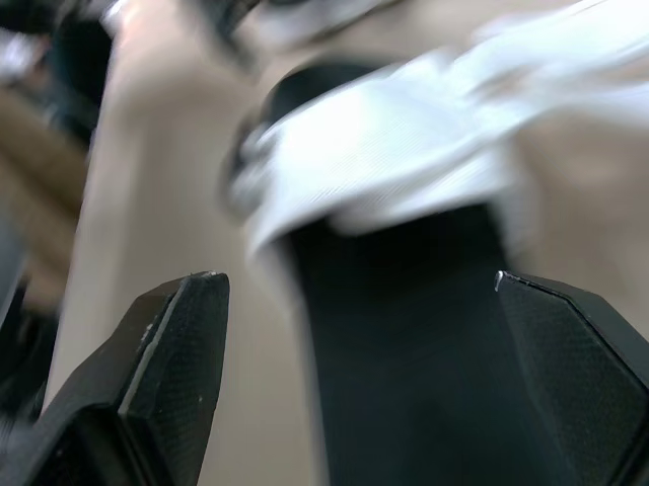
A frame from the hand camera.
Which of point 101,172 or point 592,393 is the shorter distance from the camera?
point 592,393

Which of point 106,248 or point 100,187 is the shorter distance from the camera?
point 106,248

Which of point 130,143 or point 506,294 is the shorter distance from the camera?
point 506,294

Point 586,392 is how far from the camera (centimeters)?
6.8cm

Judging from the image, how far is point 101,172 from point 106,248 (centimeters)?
9.3cm

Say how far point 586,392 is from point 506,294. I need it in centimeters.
3.1cm

